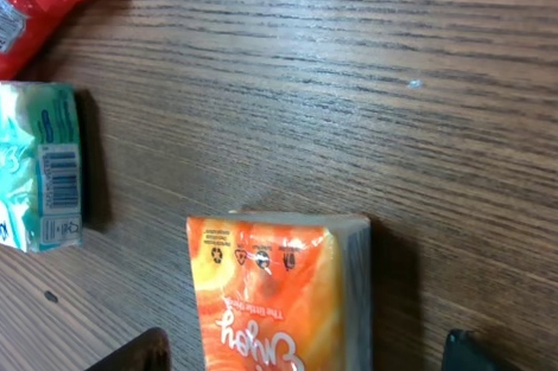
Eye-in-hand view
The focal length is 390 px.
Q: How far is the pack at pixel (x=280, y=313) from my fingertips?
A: Roughly 10 millimetres.
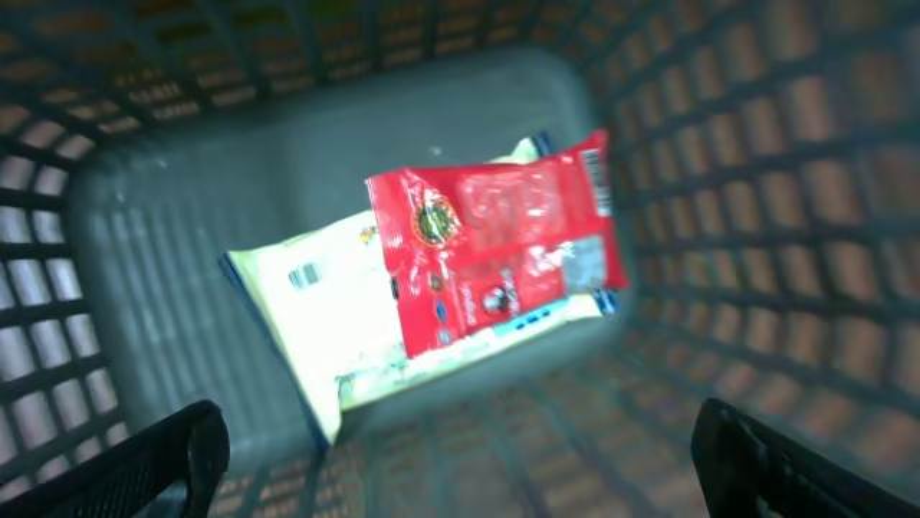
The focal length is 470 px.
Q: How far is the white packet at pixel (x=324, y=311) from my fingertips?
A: Roughly 206 millimetres.
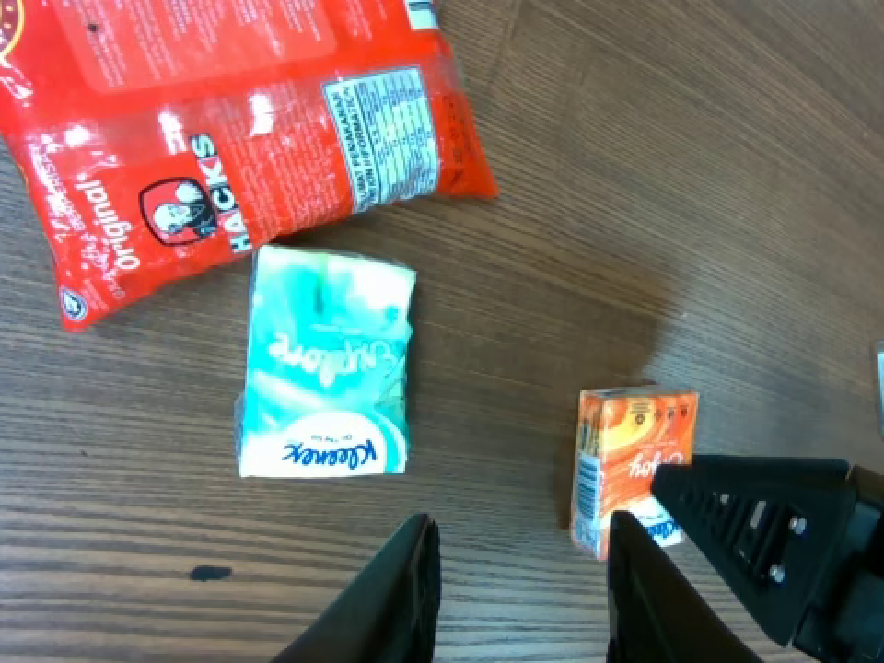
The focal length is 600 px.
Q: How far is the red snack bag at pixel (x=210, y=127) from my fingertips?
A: Roughly 138 millimetres.
